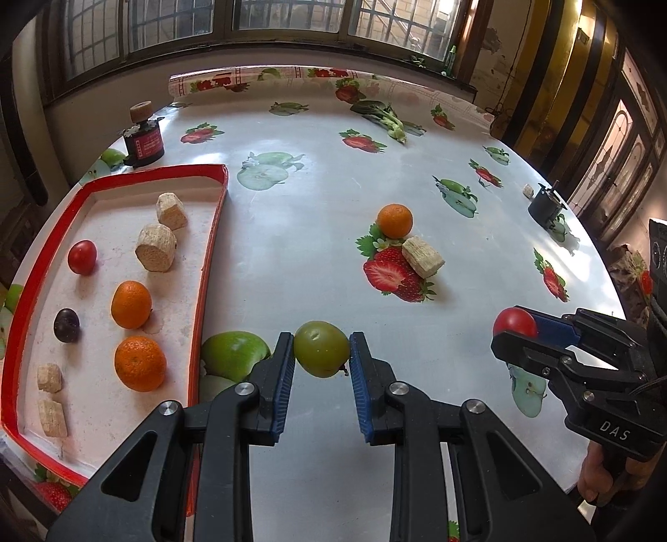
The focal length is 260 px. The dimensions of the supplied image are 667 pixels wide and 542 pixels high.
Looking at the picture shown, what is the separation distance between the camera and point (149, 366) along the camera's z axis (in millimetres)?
120

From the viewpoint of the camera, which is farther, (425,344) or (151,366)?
(425,344)

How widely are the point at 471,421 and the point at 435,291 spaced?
170 millimetres

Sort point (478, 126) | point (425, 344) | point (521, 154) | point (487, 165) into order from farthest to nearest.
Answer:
1. point (521, 154)
2. point (478, 126)
3. point (487, 165)
4. point (425, 344)

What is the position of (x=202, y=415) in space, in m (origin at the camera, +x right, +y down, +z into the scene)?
(-0.039, 0.047, 0.069)

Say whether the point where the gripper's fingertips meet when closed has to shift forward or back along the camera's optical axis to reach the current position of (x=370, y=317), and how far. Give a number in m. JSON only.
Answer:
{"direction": "forward", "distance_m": 0.061}

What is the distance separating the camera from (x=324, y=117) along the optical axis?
43.1 centimetres

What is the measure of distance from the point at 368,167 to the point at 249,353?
28.1cm

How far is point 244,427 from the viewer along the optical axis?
0.066 meters

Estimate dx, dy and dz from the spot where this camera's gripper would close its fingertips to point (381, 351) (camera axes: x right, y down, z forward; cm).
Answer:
(4.4, 2.2, 4.5)

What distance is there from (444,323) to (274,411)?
6.74 inches

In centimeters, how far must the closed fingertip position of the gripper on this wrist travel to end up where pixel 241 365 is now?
6.4

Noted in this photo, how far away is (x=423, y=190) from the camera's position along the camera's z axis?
31.3 centimetres

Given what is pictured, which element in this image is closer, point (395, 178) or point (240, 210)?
point (240, 210)

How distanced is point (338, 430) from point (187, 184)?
0.903ft

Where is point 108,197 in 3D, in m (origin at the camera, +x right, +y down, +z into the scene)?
(-0.264, -0.095, 0.229)

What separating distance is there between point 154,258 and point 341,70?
0.523 meters

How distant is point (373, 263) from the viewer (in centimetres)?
22.4

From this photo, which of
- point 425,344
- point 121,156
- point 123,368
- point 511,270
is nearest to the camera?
point 123,368

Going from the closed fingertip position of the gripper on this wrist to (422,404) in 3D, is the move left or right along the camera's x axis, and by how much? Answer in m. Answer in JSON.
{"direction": "right", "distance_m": 0.033}

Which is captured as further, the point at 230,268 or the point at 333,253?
the point at 333,253

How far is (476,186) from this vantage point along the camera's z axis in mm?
358

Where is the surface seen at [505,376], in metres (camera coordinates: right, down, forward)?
(0.163, 0.091, 0.170)

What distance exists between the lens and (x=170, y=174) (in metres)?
0.236

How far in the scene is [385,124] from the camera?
439 mm

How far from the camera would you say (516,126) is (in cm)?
97.2

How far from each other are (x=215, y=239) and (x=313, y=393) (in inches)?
6.10
